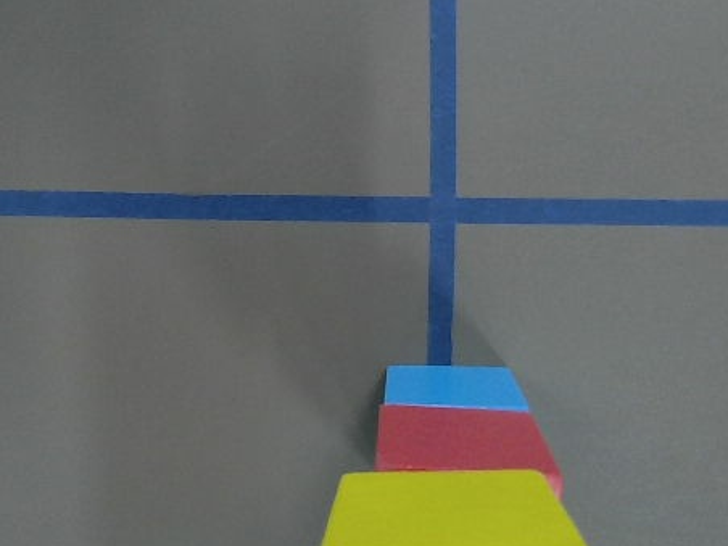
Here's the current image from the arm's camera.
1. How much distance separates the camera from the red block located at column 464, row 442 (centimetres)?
Looking through the camera, the red block located at column 464, row 442 is about 22.0 cm away.
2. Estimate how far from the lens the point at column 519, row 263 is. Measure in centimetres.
The estimated depth of the point at column 519, row 263 from the camera is 28.8 cm.
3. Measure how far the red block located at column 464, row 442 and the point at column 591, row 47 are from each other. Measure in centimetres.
A string stretched from the red block located at column 464, row 442 to the point at column 591, row 47 would measure 15.5 cm.
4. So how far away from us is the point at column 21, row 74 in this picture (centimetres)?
The point at column 21, row 74 has a depth from the camera of 28.9 cm.
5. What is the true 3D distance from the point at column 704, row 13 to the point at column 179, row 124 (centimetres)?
The actual distance between the point at column 704, row 13 and the point at column 179, row 124 is close to 20.2 cm.
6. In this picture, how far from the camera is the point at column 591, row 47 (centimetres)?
The distance between the lens and the point at column 591, row 47 is 27.5 cm.
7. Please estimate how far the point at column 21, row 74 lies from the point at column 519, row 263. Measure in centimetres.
Going straight from the point at column 21, row 74 to the point at column 519, row 263 covers 20.4 cm.
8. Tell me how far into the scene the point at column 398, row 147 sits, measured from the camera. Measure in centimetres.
The point at column 398, row 147 lies at roughly 28.4 cm from the camera.
